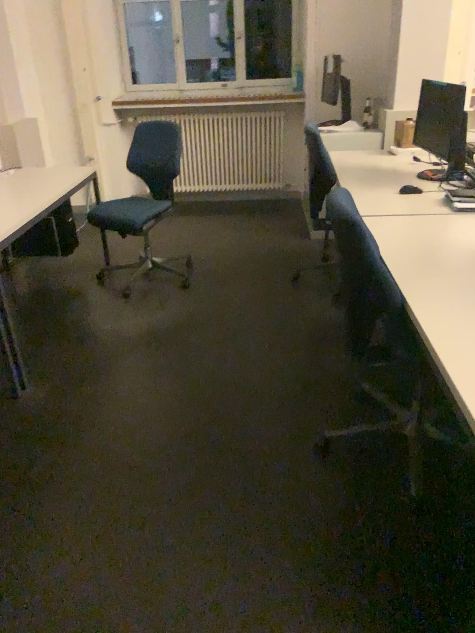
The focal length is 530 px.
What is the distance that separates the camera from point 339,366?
257cm

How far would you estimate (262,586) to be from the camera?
1.54 m

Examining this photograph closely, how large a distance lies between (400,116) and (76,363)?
2709 millimetres

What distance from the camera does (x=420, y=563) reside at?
158cm

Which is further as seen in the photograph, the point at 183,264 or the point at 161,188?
the point at 183,264

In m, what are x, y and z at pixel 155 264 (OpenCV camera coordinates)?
(-0.58, -0.32, 3.78)

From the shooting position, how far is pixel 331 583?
5.03 ft

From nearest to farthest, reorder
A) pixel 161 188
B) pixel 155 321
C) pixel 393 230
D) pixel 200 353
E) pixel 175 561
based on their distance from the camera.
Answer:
pixel 175 561, pixel 393 230, pixel 200 353, pixel 155 321, pixel 161 188

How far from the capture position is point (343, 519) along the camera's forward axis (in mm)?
1735

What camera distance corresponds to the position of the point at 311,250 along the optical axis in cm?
404

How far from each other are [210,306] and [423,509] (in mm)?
1778

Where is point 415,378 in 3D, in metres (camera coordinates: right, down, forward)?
(0.69, 0.26, 2.02)

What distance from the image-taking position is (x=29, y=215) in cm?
261

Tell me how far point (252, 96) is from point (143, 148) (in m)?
1.83

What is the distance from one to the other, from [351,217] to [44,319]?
7.16ft

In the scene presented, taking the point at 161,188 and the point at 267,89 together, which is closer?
the point at 161,188

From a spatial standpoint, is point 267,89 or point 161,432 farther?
point 267,89

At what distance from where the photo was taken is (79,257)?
408cm

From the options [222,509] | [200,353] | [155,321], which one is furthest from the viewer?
[155,321]

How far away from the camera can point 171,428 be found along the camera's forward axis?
2205mm

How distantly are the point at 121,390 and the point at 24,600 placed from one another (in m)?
1.04

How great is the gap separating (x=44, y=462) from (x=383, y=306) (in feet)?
4.61

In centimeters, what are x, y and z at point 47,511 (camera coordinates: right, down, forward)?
(-66, 70, 182)
